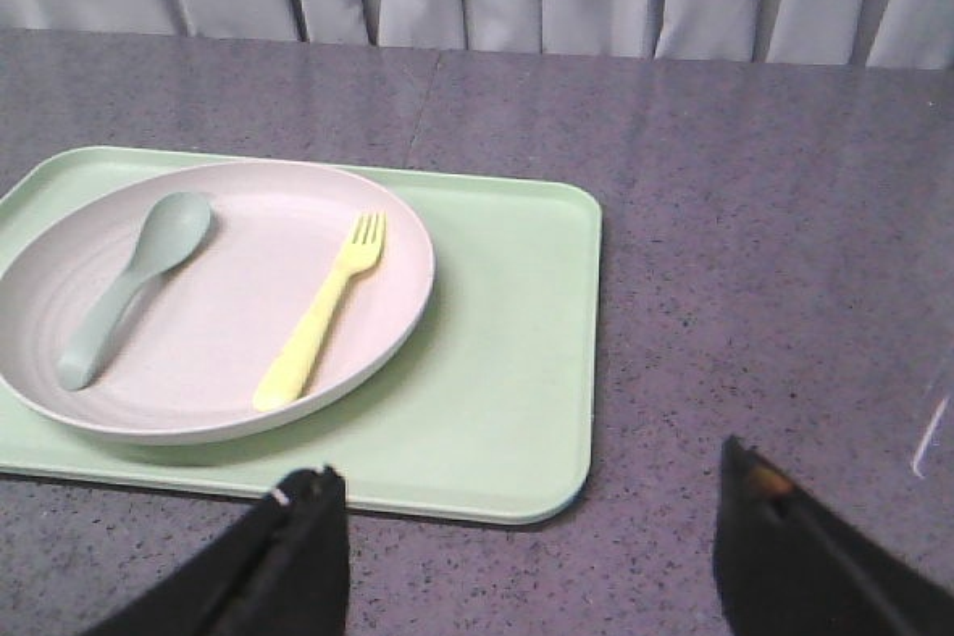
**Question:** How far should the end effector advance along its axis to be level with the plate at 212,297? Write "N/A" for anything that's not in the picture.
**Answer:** 33 centimeters

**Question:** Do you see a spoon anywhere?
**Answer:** yes

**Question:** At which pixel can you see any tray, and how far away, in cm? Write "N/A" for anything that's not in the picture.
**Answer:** 502,402, 40 centimeters

